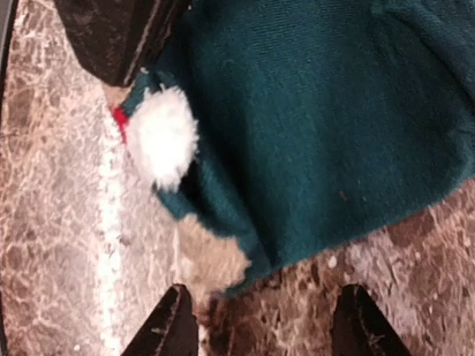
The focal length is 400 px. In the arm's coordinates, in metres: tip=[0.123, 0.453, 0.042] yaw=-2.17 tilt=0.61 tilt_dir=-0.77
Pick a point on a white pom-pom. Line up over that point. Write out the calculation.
White pom-pom: at (163, 127)
Where the gripper would land: (257, 276)
Offset right in the image ≈ -0.021 m
Offset up in the image ≈ 0.038 m
Image right, in the arm's axes = (cos(yaw), sin(yaw)) = (cos(-2.17), sin(-2.17)) = (-0.564, -0.826)
Image up, in the arm's axes = (-sin(yaw), cos(yaw)) = (0.826, -0.564)
Move = offset right * image right + offset up * image up = -0.021 * (-0.564, -0.826) + 0.038 * (0.826, -0.564) = (0.043, -0.004) m
Target = tip + move = (0.123, 0.453) + (0.043, -0.004) = (0.166, 0.449) m
Distance to move = sqrt(0.043^2 + (-0.004)^2) = 0.043 m
Lined up to begin with (within 0.02 m)? 0.043 >= 0.02, so no
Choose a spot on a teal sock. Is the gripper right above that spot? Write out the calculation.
Teal sock: at (360, 76)
Where the gripper would land: (257, 276)
Offset right in the image ≈ 0.028 m
Offset up in the image ≈ 0.056 m
Image right, in the arm's axes = (cos(yaw), sin(yaw)) = (cos(-2.17), sin(-2.17)) = (-0.564, -0.826)
Image up, in the arm's axes = (-sin(yaw), cos(yaw)) = (0.826, -0.564)
Move = offset right * image right + offset up * image up = 0.028 * (-0.564, -0.826) + 0.056 * (0.826, -0.564) = (0.030, -0.055) m
Target = tip + move = (0.123, 0.453) + (0.030, -0.055) = (0.153, 0.398) m
Distance to move = sqrt(0.030^2 + (-0.055)^2) = 0.063 m
Lined up (within 0.02 m)? 0.063 >= 0.02, so no
